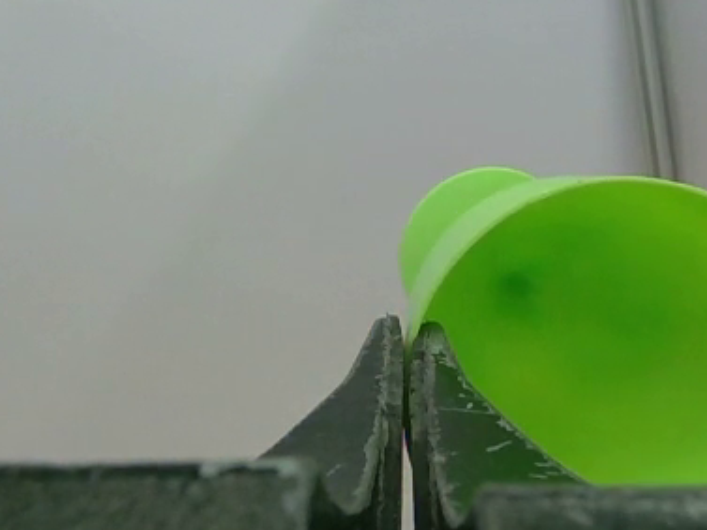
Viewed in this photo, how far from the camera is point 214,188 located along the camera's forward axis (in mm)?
642

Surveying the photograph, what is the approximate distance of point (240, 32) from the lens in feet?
2.086

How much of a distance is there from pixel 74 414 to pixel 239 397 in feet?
0.451

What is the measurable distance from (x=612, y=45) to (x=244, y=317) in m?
0.521

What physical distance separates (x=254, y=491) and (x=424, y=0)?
2.396ft

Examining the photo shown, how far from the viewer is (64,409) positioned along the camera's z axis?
0.610 m

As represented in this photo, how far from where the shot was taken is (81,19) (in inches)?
22.78

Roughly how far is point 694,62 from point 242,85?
0.494m

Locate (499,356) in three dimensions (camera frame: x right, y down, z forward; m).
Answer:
(0.041, 0.026, 0.203)

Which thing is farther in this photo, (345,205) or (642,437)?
(345,205)

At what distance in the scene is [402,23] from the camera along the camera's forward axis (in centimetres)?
70.2

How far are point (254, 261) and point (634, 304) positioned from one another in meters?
0.509

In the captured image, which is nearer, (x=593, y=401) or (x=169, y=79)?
(x=593, y=401)

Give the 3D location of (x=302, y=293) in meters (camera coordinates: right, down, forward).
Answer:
(-0.046, 0.026, 0.688)

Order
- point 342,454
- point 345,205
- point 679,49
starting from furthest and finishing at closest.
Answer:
1. point 679,49
2. point 345,205
3. point 342,454

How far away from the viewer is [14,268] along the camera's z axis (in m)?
0.581

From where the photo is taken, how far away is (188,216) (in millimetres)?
635

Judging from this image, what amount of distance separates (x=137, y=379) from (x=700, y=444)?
1.772 feet

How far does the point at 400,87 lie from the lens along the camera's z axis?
708 millimetres

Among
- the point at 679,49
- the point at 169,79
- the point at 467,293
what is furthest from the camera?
the point at 679,49

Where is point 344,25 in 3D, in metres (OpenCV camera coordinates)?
(-0.008, -0.223, 0.677)

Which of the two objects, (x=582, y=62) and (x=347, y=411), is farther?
(x=582, y=62)

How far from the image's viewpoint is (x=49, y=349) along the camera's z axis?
599mm
